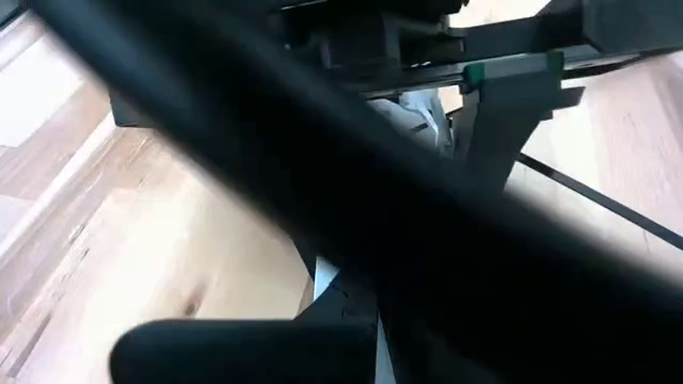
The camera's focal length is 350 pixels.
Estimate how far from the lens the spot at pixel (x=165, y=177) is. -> That's 19.4 cm.
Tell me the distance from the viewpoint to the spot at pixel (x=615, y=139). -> About 17.4 cm from the camera.
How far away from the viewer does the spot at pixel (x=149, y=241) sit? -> The camera is 17.4 cm from the spot at pixel (x=149, y=241).
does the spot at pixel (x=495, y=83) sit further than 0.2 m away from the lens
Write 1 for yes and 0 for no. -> 0
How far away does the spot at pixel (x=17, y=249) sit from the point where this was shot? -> It's roughly 18.0 cm from the lens.
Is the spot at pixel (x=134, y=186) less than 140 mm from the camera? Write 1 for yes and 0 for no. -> 0
